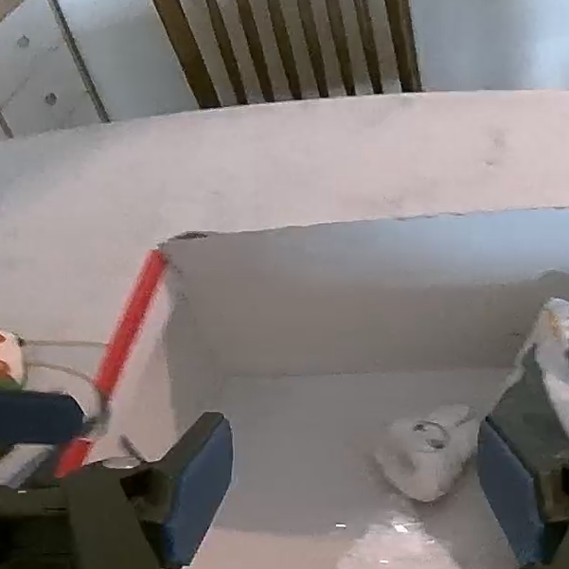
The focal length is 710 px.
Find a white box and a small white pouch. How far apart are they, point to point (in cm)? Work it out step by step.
White box: at (439, 282), depth ≈ 34.5 cm
Small white pouch: at (425, 453), depth ≈ 32.5 cm
Gap in the image plane ≈ 8.1 cm
Depth gap = 34.5 − 32.5 = 2.0 cm
Straight-line distance = √(gap in the image plane² + depth gap²) = √(8.1² + 2.0²) = 8.3 cm
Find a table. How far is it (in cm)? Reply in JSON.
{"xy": [269, 159], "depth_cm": 58.2}
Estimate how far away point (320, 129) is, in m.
0.599
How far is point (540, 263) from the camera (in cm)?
32.7
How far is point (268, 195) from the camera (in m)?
0.543
